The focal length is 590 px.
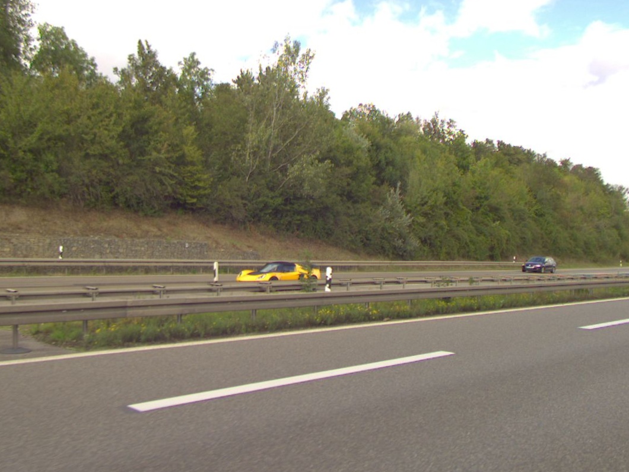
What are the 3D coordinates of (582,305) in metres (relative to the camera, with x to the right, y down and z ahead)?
(8.98, 2.28, 21.35)

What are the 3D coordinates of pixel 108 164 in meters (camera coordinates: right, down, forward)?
(-11.59, -3.89, 32.22)

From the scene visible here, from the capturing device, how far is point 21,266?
25.3 m

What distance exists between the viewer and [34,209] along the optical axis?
28112 millimetres

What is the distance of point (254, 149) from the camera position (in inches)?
1746

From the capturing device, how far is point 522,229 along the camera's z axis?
7558 cm

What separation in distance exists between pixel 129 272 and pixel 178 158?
33.4 ft

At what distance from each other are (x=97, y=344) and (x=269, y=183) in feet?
108

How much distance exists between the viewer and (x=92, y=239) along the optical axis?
92.7 ft

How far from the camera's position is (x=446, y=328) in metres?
13.2

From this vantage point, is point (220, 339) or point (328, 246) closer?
point (220, 339)

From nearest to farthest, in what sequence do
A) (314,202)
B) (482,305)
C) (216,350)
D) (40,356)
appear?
1. (40,356)
2. (216,350)
3. (482,305)
4. (314,202)

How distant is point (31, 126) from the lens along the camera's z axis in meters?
28.7

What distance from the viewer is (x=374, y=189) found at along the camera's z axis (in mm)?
56001

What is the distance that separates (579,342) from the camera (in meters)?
11.5

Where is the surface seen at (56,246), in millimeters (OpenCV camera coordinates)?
(-12359, 450, 26860)

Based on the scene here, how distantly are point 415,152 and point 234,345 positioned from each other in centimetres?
5672

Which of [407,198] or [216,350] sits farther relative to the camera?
[407,198]

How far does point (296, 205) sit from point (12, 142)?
20056 mm

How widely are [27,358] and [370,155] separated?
2026 inches

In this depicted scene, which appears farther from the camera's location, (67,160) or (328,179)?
(328,179)

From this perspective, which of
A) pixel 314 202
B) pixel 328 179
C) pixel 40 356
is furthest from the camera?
pixel 328 179

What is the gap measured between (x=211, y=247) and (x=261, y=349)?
81.9 ft
